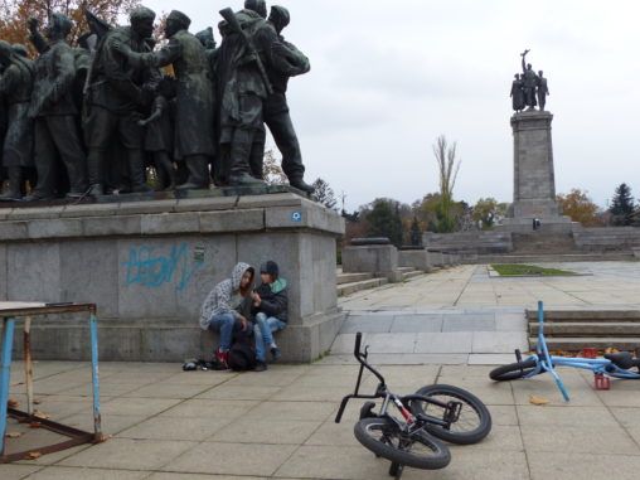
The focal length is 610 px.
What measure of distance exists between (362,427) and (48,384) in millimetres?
4525

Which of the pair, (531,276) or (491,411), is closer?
(491,411)

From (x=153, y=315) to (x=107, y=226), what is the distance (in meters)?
1.35

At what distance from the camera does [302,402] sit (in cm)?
554

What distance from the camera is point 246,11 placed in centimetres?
827

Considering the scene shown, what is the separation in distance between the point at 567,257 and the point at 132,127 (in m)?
37.2

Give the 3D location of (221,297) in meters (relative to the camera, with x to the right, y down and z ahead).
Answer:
(-1.20, 0.70, 7.36)

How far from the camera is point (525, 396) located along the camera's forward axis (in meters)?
5.52

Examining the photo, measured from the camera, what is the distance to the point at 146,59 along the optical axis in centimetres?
823

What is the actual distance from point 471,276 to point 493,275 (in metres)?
0.78

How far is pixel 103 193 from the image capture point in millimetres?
8839

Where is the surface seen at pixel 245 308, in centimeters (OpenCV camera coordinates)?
(-93, 84, 752)

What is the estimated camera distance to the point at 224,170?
8.42m

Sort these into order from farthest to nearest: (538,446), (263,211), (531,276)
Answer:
(531,276) > (263,211) > (538,446)

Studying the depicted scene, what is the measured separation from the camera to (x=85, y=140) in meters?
8.79

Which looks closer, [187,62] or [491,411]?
[491,411]

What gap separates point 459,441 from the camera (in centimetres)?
406

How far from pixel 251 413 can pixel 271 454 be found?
1135 millimetres

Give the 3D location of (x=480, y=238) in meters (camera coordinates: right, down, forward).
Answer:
(12.94, -0.10, 48.80)

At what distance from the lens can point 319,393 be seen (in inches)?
231

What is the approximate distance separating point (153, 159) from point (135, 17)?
1.99m

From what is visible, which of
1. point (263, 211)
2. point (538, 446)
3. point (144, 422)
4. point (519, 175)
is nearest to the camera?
point (538, 446)

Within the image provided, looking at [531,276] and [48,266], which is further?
[531,276]
